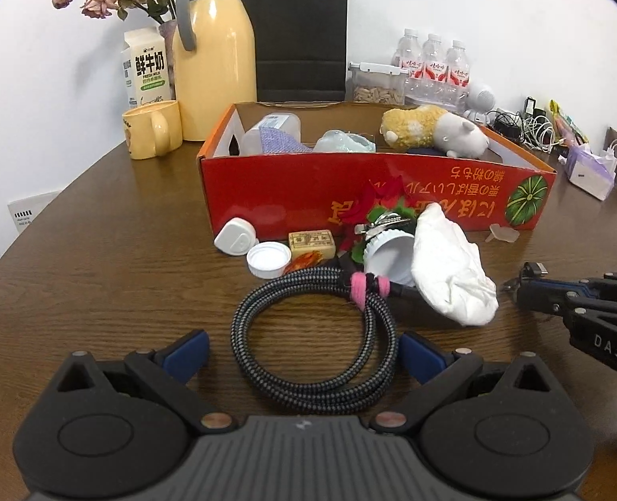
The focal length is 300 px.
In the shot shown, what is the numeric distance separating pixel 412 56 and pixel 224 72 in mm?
434

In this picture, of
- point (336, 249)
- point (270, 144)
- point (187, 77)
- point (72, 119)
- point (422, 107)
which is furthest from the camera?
point (72, 119)

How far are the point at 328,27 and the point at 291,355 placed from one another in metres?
0.562

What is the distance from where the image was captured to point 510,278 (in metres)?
0.198

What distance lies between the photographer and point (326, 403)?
120 millimetres

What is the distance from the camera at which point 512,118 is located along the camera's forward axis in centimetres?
57.9

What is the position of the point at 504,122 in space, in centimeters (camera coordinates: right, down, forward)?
(50.8, -33.7, 59.5)

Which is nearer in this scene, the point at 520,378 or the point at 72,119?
the point at 520,378

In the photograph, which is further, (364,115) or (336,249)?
(364,115)

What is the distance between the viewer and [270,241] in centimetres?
22.3

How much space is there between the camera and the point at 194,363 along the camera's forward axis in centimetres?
11.9

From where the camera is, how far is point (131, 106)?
18.36 inches

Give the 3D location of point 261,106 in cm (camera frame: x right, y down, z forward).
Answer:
(-6.1, -19.1, 35.8)

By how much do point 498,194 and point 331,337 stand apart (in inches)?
7.61

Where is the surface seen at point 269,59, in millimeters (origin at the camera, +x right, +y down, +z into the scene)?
(-75, -370, 488)

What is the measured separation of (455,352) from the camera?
9.7 centimetres

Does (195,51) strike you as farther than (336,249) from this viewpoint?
Yes

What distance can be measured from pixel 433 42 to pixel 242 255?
0.674m

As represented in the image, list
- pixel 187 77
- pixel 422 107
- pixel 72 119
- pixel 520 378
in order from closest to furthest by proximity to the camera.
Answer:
pixel 520 378 → pixel 422 107 → pixel 187 77 → pixel 72 119

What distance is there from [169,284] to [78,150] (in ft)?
2.625

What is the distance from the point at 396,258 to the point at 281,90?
0.485 m

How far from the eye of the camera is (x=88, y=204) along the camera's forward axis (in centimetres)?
29.1

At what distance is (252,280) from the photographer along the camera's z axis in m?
0.194
